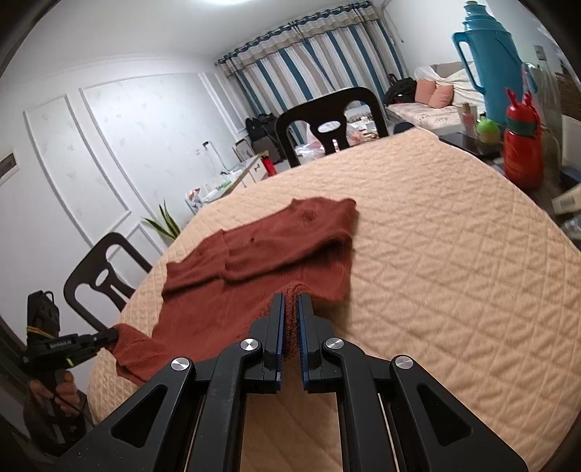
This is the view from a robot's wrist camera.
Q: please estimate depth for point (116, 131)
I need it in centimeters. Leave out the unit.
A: 134.3
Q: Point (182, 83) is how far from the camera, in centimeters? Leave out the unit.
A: 224.7
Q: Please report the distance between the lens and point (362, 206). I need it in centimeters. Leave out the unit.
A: 33.8
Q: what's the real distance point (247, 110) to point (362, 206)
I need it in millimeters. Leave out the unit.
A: 4312
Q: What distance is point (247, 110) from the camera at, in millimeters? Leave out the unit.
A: 3714
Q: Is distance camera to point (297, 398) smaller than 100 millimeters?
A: Nope.
